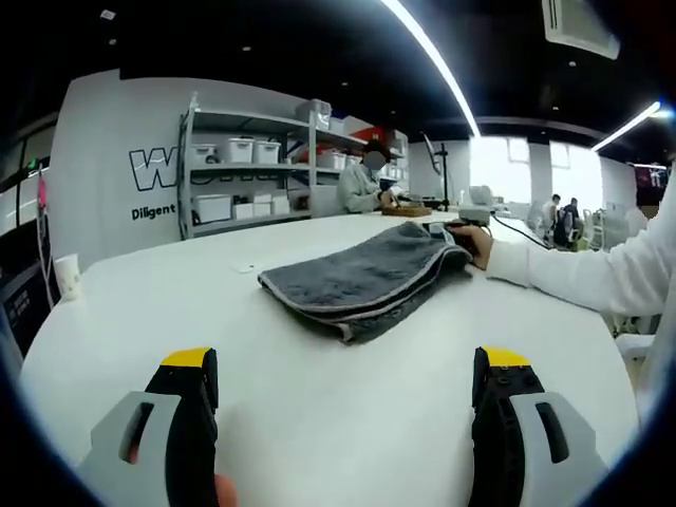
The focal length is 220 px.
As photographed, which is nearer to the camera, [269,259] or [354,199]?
[269,259]

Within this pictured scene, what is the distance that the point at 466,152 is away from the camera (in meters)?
5.189

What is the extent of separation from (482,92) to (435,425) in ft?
15.361

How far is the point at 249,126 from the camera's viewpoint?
2230 millimetres

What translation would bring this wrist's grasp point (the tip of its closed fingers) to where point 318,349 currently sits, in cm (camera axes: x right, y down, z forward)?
(-1.8, 3.4, 5.9)

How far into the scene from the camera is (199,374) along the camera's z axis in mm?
74

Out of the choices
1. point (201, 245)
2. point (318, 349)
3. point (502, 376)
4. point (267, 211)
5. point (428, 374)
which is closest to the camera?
point (502, 376)

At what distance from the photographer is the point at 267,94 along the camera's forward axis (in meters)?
2.570

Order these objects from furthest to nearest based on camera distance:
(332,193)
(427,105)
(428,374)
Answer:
(427,105)
(332,193)
(428,374)

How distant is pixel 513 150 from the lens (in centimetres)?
405.0

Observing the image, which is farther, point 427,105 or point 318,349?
point 427,105

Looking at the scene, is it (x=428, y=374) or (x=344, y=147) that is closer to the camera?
(x=428, y=374)

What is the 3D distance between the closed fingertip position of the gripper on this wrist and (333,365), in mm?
53

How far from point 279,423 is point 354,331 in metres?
0.108

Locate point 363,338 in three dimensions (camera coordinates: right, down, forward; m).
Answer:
(0.020, 0.080, 0.197)

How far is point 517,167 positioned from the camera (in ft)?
13.529

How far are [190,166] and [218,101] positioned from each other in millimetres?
1285

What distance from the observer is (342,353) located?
0.581 feet

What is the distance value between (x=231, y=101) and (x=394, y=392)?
3.295 metres

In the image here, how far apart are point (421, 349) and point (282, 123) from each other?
2777 mm

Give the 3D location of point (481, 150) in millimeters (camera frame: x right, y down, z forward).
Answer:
(3851, -2828, 4823)

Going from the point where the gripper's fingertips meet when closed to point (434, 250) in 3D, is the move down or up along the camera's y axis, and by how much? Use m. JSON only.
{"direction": "up", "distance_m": 0.053}

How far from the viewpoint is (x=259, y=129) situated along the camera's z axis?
2410mm

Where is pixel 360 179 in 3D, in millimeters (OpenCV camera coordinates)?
(142, -560, 1630)

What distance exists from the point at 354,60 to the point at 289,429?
3362mm

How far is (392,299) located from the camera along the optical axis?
226mm

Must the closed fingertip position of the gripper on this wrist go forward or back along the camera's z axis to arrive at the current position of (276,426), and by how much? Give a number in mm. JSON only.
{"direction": "back", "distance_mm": 23}
